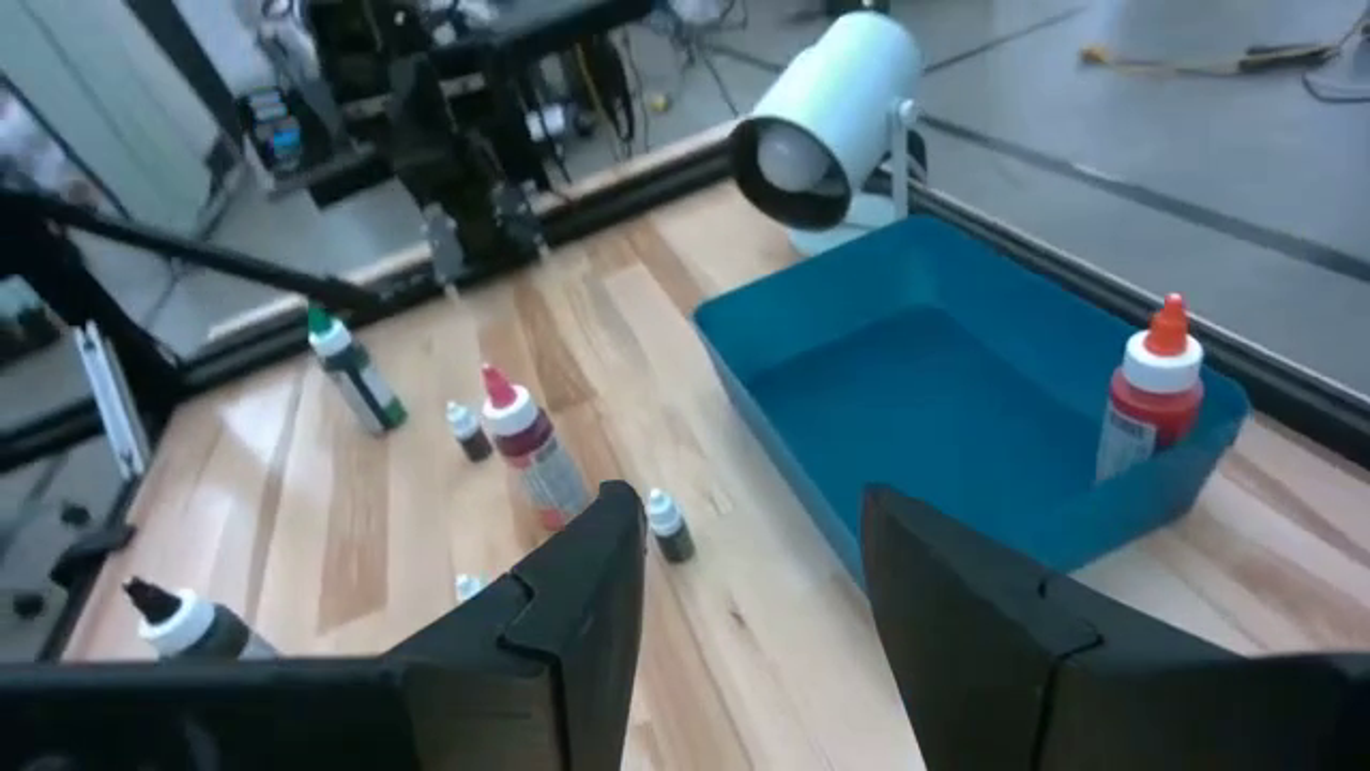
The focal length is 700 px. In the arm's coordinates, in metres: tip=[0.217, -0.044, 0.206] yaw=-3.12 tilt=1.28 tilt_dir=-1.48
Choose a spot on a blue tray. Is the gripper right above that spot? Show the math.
Blue tray: at (915, 363)
Spot straight below the gripper: below the picture
Gap right in the picture ≈ 0.098 m
Gap up in the picture ≈ 0.315 m
Picture right, in the arm's axes = (cos(yaw), sin(yaw)) = (cos(-3.12), sin(-3.12)) = (-1.000, -0.022)
Picture up, in the arm's axes = (-sin(yaw), cos(yaw)) = (0.022, -1.000)
Move = gap right * picture right + gap up * picture up = 0.098 * (-1.000, -0.022) + 0.315 * (0.022, -1.000) = (-0.091, -0.317) m
Goal = tip + move = (0.217, -0.044) + (-0.091, -0.317) = (0.126, -0.361) m
Distance to move = sqrt((-0.091)^2 + (-0.317)^2) = 0.330 m
Lined up (within 0.02 m)? 0.330 >= 0.02, so no
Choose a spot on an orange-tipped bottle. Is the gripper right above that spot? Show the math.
Orange-tipped bottle: at (1159, 384)
Spot straight below the gripper: below the picture
Gap right in the picture ≈ 0.165 m
Gap up in the picture ≈ 0.161 m
Picture right, in the arm's axes = (cos(yaw), sin(yaw)) = (cos(-3.12), sin(-3.12)) = (-1.000, -0.022)
Picture up, in the arm's axes = (-sin(yaw), cos(yaw)) = (0.022, -1.000)
Move = gap right * picture right + gap up * picture up = 0.165 * (-1.000, -0.022) + 0.161 * (0.022, -1.000) = (-0.161, -0.165) m
Goal = tip + move = (0.217, -0.044) + (-0.161, -0.165) = (0.056, -0.209) m
Distance to move = sqrt((-0.161)^2 + (-0.165)^2) = 0.231 m
Lined up (within 0.02 m)? 0.231 >= 0.02, so no
